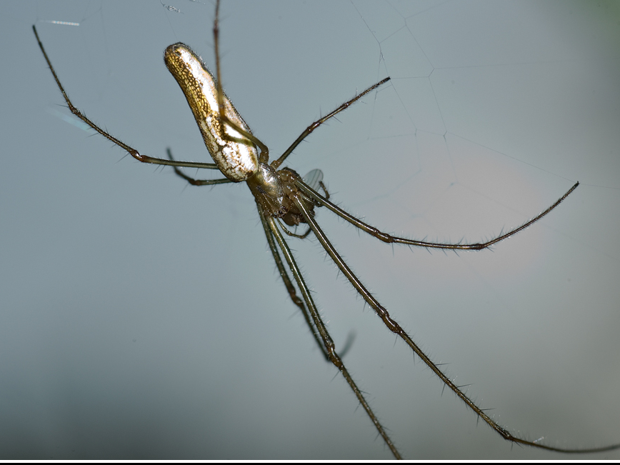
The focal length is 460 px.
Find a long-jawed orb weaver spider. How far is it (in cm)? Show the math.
Location: (292, 208)
Opposite edges: (33, 27), (598, 451)
Span in pixels = sqrt((598 - 33)^2 + (451 - 27)^2) = 706 px
Actual span ≈ 3.2 cm
Depth = focal length * actual span / span in pixels = 460 * 3.2 / 706 = 2.1 cm
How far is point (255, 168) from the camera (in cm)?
2.1
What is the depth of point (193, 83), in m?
0.019
